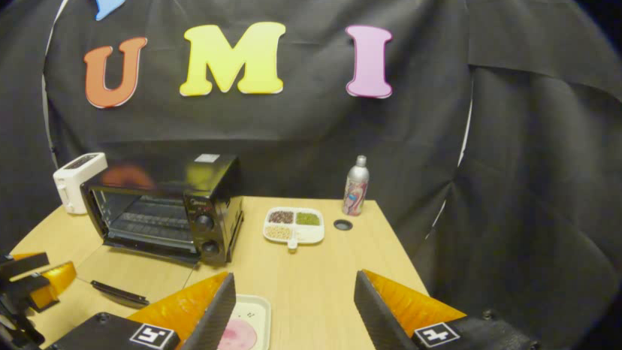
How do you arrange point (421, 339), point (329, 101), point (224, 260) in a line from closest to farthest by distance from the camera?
point (421, 339), point (224, 260), point (329, 101)

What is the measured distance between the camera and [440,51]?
27.81 inches

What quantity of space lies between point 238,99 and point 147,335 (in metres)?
0.787

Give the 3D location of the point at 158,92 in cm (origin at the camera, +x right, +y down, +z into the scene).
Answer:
(-52.7, -33.9, 66.9)

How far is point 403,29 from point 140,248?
1.114 m

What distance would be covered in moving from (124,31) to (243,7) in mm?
457

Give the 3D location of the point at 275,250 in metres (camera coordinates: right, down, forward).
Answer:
(-0.081, 0.201, 0.533)

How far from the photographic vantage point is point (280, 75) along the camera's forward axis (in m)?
0.721

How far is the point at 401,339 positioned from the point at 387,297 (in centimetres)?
3.9

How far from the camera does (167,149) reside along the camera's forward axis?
75.6 centimetres

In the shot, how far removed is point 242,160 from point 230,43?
475 millimetres

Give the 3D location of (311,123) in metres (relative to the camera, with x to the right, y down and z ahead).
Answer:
(0.003, -0.194, 0.782)

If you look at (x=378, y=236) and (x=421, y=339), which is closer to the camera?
(x=421, y=339)

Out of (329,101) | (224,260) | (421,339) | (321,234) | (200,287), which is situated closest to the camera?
(421,339)

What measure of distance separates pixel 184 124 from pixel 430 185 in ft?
3.181

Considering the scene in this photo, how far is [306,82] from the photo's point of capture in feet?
2.411

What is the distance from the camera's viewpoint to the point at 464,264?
743 mm

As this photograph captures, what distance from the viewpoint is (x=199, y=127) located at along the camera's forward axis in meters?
0.748

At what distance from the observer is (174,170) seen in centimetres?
48.1

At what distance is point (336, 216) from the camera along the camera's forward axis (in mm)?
699

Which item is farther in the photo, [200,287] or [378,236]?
[378,236]

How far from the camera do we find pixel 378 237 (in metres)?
0.602

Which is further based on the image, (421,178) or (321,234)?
(421,178)
